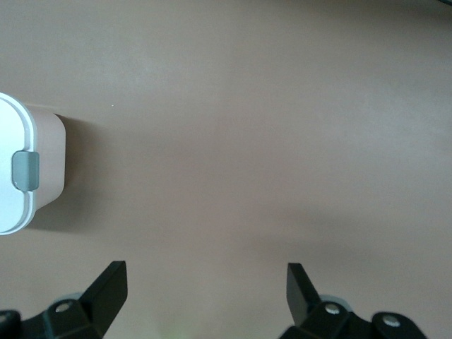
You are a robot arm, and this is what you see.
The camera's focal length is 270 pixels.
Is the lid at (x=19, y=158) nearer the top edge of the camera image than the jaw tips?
yes
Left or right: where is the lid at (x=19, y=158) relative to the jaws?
left
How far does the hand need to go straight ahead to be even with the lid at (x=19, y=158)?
about 27.3 cm
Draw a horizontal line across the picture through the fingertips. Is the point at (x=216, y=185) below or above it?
above
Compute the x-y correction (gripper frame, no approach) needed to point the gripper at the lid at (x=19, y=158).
left 31.5 cm / up 4.8 cm
